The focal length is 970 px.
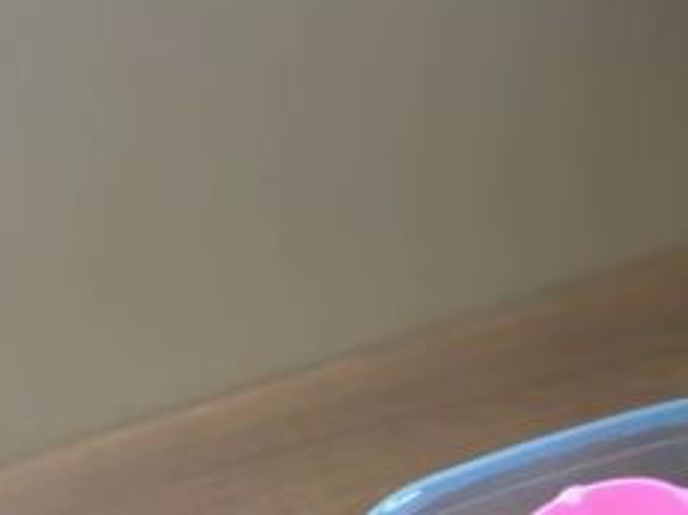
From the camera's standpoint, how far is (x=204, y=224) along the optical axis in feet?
1.988

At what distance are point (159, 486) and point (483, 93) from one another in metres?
0.300

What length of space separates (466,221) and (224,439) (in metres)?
0.202

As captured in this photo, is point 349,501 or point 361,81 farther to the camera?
point 361,81

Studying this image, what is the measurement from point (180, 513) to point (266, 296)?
163 millimetres

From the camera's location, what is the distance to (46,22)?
1.851ft

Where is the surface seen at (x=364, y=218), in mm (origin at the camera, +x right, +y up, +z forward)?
(13, 23, 610)

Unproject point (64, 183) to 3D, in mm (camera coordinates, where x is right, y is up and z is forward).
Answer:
(-170, 44, 593)

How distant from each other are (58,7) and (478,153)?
25.9cm

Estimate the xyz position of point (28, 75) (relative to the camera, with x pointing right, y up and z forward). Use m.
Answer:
(-0.183, 0.104, 0.573)

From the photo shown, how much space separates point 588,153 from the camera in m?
0.605

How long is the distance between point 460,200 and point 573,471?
0.993ft

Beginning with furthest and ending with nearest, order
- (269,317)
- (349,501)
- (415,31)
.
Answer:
1. (269,317)
2. (415,31)
3. (349,501)

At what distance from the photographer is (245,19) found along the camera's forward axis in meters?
0.569

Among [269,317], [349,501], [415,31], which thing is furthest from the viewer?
[269,317]

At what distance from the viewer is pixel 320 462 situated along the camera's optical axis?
1.683 ft

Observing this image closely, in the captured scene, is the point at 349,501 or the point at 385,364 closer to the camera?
the point at 349,501

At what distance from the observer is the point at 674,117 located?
601 millimetres

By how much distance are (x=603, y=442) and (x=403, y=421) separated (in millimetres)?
210

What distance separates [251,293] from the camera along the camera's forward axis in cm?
62.2

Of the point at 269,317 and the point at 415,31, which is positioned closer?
the point at 415,31

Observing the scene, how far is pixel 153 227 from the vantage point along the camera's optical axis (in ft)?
1.985

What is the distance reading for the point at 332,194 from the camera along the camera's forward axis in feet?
1.982
